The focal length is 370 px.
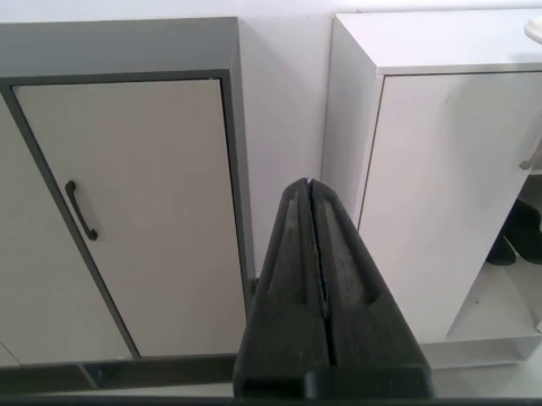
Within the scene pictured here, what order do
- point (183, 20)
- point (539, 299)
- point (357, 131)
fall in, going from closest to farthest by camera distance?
1. point (357, 131)
2. point (183, 20)
3. point (539, 299)

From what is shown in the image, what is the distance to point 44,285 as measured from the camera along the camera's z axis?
672 mm

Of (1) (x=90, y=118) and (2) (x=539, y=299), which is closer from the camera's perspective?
(1) (x=90, y=118)

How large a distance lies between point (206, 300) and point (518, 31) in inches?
28.07

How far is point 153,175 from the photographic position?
53.7cm

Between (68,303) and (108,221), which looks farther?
(68,303)

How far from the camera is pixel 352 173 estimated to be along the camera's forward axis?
23.48 inches

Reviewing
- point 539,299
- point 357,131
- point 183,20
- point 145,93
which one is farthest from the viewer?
point 539,299

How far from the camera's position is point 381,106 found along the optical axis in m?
0.491

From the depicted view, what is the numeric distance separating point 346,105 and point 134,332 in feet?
2.047

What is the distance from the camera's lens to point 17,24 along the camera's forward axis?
2.157 ft

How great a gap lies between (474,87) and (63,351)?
930 millimetres

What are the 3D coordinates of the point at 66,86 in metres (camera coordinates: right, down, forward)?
(-0.248, -0.142, 0.452)

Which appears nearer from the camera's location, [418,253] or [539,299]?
[418,253]

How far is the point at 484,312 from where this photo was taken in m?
0.917

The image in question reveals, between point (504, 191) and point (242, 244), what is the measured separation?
44.4 centimetres

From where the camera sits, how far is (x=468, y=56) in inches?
18.93

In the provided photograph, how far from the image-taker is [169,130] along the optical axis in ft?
1.626

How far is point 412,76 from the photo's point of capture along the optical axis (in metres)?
0.467

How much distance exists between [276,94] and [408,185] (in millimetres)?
348

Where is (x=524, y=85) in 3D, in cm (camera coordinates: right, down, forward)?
(33.6, -15.6, 47.9)

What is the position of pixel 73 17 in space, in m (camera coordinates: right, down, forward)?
(-0.351, -0.331, 0.665)

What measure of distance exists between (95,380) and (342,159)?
31.96 inches
